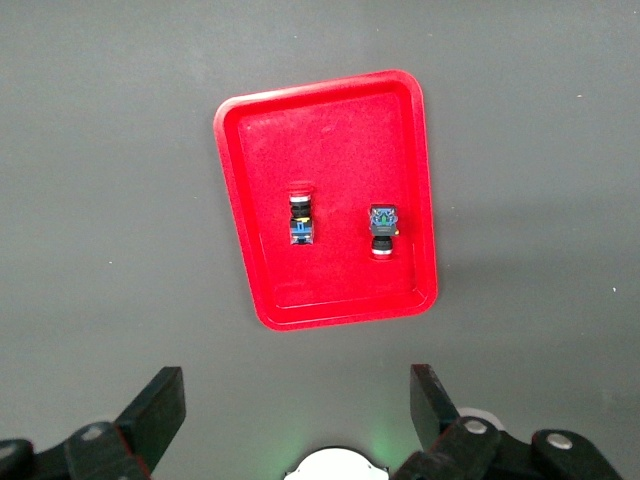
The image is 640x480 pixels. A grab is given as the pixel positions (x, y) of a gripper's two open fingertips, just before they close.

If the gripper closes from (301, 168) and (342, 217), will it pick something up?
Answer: No

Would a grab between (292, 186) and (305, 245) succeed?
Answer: Yes

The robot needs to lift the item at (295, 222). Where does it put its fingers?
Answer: [[284, 215], [320, 215]]

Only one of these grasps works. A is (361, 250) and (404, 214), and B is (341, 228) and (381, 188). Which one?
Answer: A

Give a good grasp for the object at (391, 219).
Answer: [[362, 233], [402, 230]]

